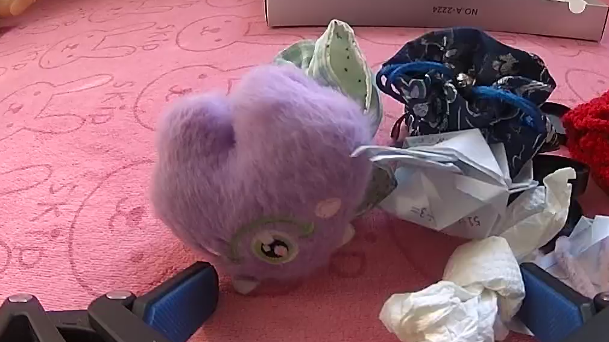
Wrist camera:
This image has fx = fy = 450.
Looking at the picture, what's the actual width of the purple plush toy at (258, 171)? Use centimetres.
To fit around the purple plush toy at (258, 171), the fingers should spread 7.4 centimetres.
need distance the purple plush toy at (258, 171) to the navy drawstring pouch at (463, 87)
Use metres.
Measured point to point, the purple plush toy at (258, 171) and the navy drawstring pouch at (463, 87) are 0.070 metres apart.
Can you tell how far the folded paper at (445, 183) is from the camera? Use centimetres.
Seen from the camera, the folded paper at (445, 183) lies at a depth of 13.7 centimetres.
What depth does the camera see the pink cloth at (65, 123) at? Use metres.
The camera is separated from the pink cloth at (65, 123) by 0.232 metres.
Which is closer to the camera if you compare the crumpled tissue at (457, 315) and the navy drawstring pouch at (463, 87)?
In this photo, of the crumpled tissue at (457, 315) and the navy drawstring pouch at (463, 87), the one closer to the camera is the crumpled tissue.
